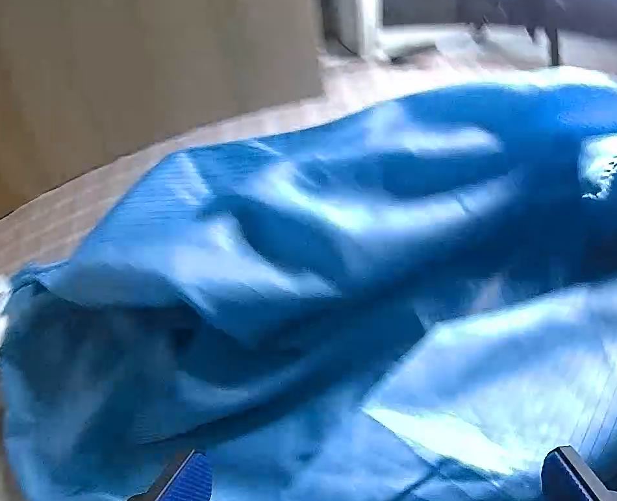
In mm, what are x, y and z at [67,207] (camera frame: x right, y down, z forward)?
(-269, -60, 386)

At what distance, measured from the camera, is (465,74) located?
0.421 meters

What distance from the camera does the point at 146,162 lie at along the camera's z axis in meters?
0.395

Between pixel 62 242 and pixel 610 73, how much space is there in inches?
28.94

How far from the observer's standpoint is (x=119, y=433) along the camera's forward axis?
8.28 inches

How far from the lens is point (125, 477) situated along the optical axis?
194 millimetres

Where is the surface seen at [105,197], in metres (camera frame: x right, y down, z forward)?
(-0.211, -0.063, 0.376)

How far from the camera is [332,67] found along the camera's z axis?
45.7cm

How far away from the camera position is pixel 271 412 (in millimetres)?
202

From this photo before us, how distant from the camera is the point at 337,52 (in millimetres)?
488

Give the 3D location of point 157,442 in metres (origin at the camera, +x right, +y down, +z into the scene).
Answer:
(-0.093, 0.106, 0.203)

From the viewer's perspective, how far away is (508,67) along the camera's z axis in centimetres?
43.4

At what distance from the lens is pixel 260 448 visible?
0.191m
